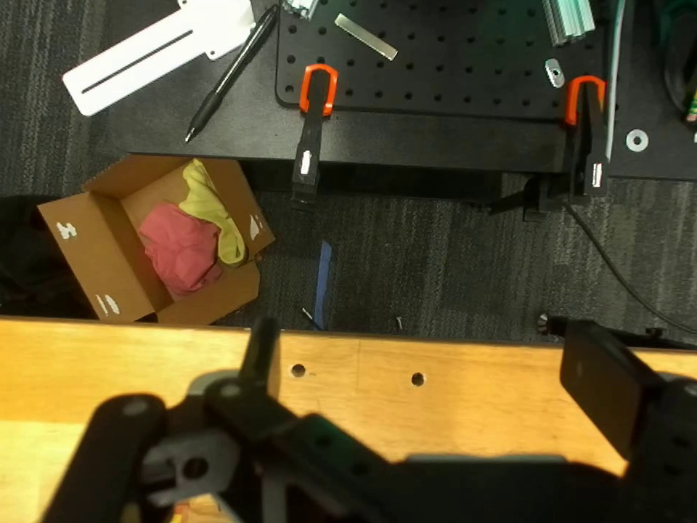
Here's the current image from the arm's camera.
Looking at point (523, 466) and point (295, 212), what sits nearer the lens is point (523, 466).
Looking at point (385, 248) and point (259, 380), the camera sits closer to point (259, 380).
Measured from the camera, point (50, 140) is 1.23 m away.
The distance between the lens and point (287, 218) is 1.25 m.
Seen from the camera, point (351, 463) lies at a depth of 0.09 m.
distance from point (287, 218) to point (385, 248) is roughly 0.24 m
